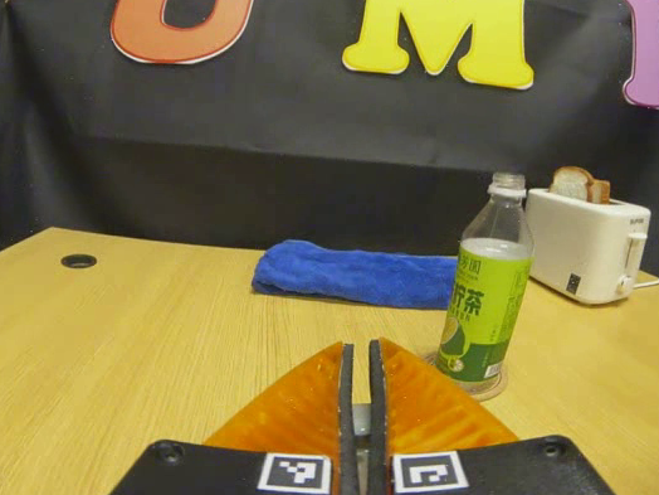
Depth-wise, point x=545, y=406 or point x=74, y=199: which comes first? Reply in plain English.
Point x=545, y=406 is closer.

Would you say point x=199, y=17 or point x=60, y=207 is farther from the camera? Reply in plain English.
The farther one is point x=60, y=207.

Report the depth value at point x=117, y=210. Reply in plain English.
About 61.9 cm.

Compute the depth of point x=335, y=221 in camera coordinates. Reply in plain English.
Approximately 62.0 cm.

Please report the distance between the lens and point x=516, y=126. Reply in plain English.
Point x=516, y=126 sits about 58.0 cm away.

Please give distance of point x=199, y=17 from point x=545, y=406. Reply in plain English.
It comes to 74.7 cm.

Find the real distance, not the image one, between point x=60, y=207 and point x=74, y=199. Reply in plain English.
Close to 4.0 cm.

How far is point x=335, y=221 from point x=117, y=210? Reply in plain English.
They're about 37.2 cm apart.

